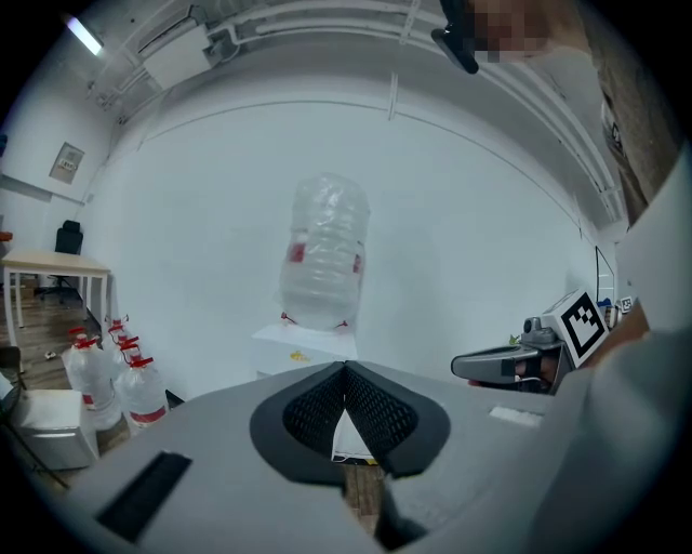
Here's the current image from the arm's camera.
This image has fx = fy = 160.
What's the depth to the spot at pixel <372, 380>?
74 millimetres
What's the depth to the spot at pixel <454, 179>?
753 millimetres
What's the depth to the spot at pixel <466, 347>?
694 millimetres
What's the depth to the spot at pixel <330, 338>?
486 millimetres
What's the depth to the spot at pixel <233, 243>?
708 millimetres
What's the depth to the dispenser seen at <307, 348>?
399 millimetres
